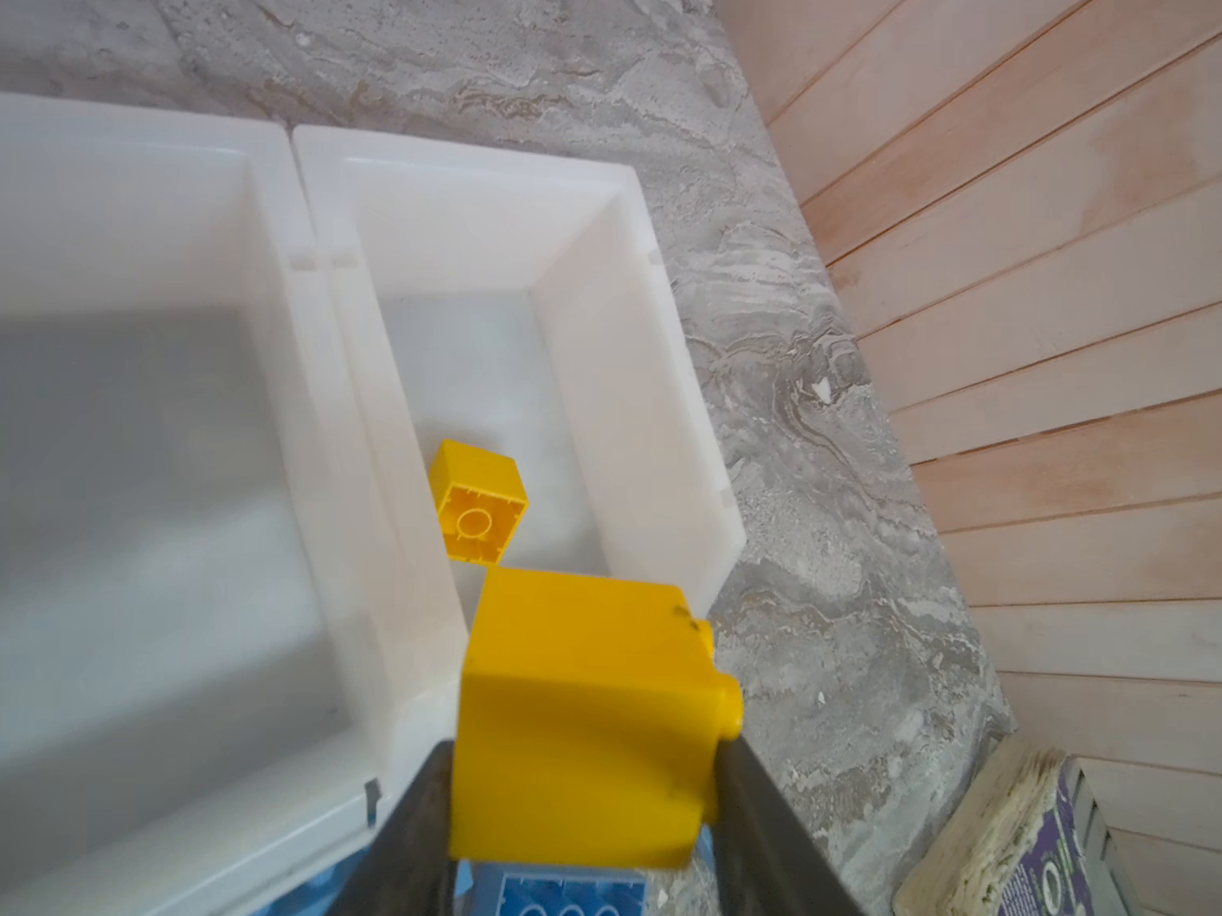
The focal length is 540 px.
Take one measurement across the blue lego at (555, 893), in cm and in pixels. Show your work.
True size: about 6.7 cm
Edges: (472, 893), (645, 893)
Size in pixels = 645 - 472 = 173 px
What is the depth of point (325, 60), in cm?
23.4
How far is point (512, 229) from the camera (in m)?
0.204
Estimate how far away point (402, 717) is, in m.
0.128
